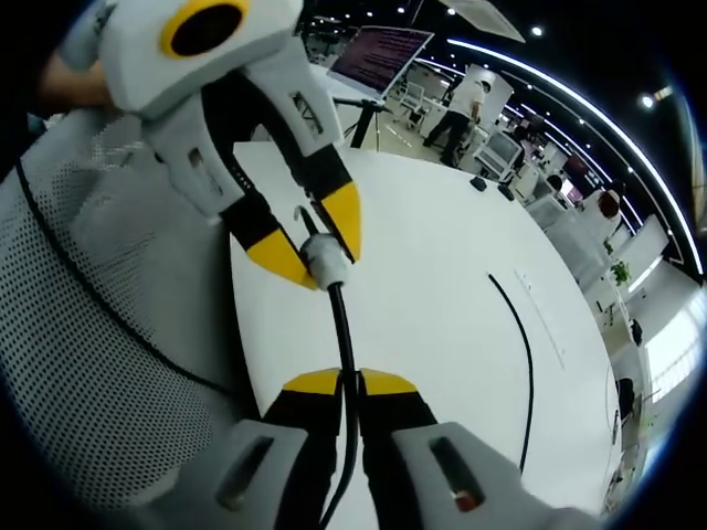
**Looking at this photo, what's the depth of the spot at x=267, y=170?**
39.2 centimeters

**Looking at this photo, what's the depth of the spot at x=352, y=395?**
10.8 centimeters

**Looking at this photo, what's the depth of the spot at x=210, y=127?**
7.2 centimeters

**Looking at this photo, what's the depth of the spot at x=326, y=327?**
24.9 centimeters

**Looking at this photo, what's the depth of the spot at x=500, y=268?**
44.9 centimeters

